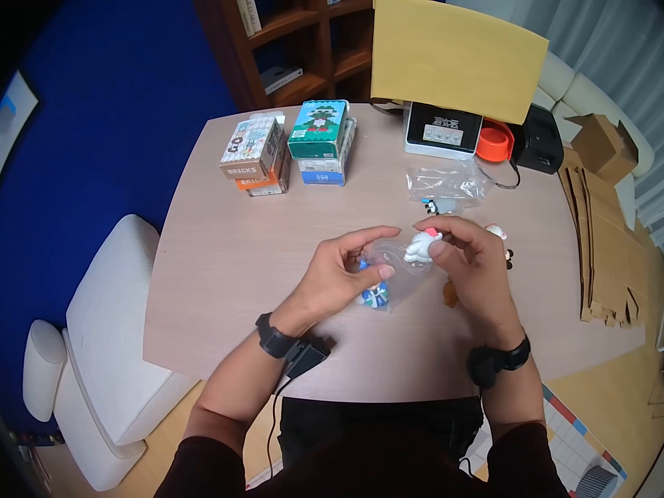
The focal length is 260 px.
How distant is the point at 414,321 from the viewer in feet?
1.248

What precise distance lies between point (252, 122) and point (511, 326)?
1.650 ft

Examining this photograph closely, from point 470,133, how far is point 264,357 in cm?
53.3

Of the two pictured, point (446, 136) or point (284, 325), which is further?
point (446, 136)

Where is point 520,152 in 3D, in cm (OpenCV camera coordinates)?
(41.5, -22.7, 42.8)

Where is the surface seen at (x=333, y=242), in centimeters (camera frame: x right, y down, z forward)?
(0.2, -0.7, 30.5)

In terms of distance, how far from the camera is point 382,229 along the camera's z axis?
1.038ft

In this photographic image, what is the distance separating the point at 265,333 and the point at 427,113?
46.5 cm

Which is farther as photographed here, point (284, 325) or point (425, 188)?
point (425, 188)

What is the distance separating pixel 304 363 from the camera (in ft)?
1.034

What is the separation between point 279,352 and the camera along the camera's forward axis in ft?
1.028

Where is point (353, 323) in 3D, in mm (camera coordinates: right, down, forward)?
(33, 119, 395)

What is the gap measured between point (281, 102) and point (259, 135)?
0.797 m

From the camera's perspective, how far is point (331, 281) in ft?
0.964

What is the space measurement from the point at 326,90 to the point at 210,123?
690 millimetres

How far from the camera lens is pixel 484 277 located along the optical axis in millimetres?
220

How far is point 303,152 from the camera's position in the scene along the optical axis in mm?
395

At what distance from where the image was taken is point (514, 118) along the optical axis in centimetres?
33.3

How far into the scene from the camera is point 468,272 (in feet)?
0.742

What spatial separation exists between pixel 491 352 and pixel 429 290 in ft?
0.538
